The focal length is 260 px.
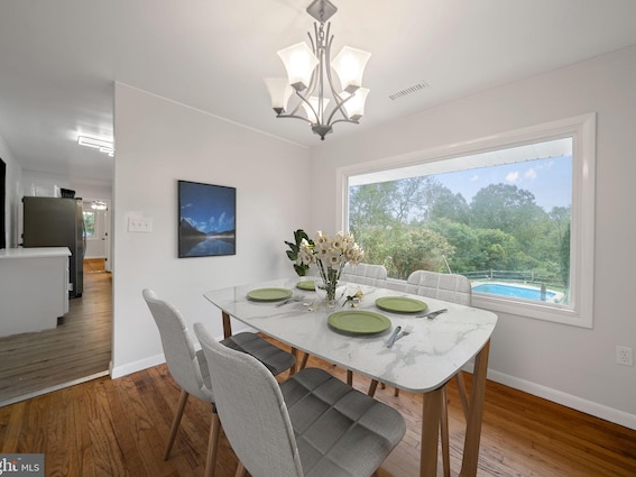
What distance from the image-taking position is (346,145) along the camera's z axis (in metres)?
3.31

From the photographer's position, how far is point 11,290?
3036 mm

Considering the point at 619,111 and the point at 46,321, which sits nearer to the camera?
the point at 619,111

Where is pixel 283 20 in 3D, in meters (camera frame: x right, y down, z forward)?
(-0.20, -1.25, 1.52)

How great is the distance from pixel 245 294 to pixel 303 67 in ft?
4.42

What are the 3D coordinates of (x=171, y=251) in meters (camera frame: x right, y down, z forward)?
(-1.38, 0.13, 2.53)

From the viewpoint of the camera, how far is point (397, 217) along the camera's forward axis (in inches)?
122

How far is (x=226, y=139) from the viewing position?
289cm

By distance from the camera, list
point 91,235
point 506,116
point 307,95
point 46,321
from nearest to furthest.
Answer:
point 307,95 → point 506,116 → point 46,321 → point 91,235

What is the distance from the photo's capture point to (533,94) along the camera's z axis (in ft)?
6.47

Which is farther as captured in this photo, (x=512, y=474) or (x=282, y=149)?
(x=282, y=149)

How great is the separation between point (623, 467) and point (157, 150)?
380 centimetres

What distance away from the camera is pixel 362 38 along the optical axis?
164 cm

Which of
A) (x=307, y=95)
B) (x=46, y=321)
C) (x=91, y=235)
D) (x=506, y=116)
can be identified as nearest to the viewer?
(x=307, y=95)

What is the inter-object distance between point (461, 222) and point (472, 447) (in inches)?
75.5

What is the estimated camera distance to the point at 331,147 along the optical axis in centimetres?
349

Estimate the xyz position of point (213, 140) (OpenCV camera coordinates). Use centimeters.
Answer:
(-108, -102, 280)

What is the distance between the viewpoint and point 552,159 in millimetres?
2045

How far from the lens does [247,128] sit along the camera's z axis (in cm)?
307

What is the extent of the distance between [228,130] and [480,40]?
7.76 feet

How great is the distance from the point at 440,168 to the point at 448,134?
37 cm

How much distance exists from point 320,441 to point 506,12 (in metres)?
2.25

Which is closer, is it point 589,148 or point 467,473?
point 467,473
